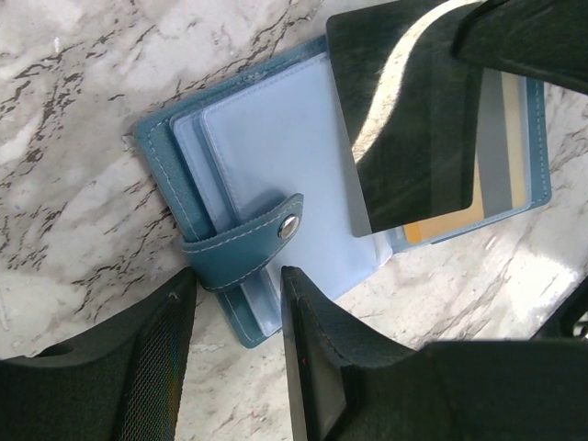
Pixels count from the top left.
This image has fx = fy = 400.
**Question:** If the image were displayed upside down on a monitor, which of the yellow-orange credit card located at <443, 225> or the dark grey credit card located at <415, 119> would a viewer see further down the screen?
**Answer:** the dark grey credit card

**Question:** If a hand at the photo's centre reaches for the dark grey credit card located at <415, 119>, does it go right or left?
**Answer:** right

**Question:** From the camera's point of view, which way should the gripper move to reach the dark grey credit card located at <415, 119>, right or left?
**Answer:** right

**Question:** If the yellow-orange credit card located at <443, 225> were shoved to the left across the picture, would it head toward the middle or the edge?
**Answer:** the middle

